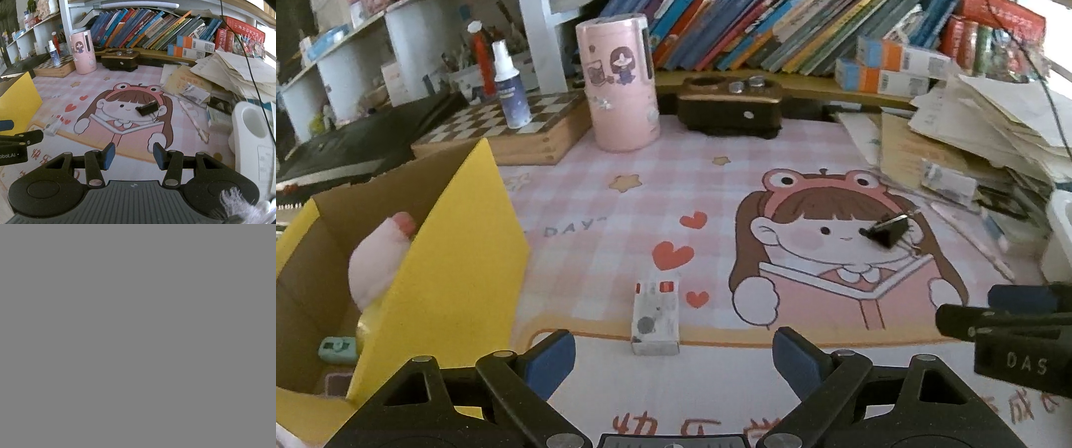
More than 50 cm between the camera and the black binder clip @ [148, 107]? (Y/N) N.
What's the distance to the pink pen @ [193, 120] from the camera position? Approximately 25.2 cm.
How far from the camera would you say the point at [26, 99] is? Approximately 26.7 cm.
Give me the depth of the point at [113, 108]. Approximately 29.5 cm.
